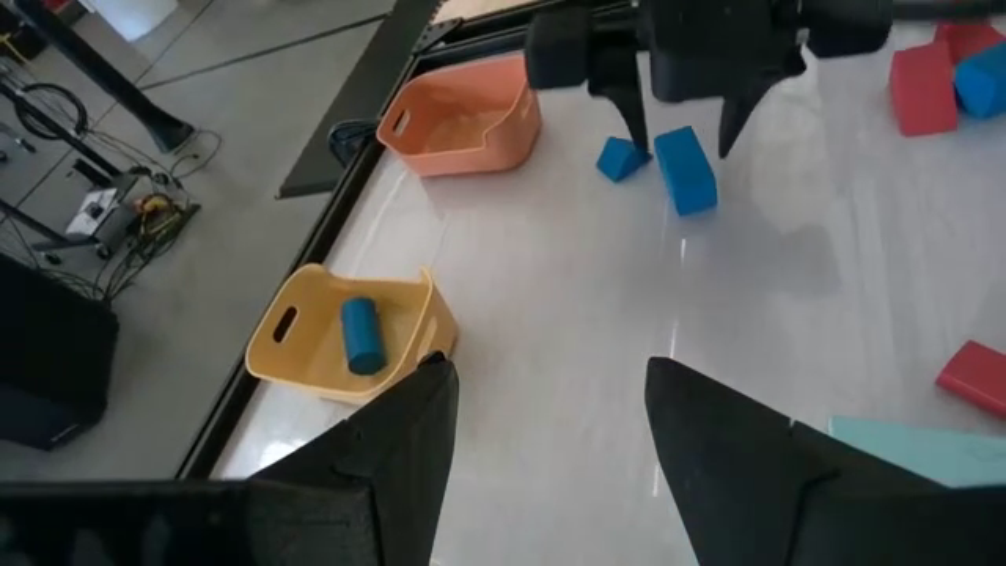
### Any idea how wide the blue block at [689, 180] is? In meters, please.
Around 0.031 m.

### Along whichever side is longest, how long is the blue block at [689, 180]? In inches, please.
Around 2.6 in.

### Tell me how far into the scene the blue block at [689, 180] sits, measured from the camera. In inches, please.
Around 14.3 in.

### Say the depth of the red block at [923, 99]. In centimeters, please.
Around 33.9 cm.

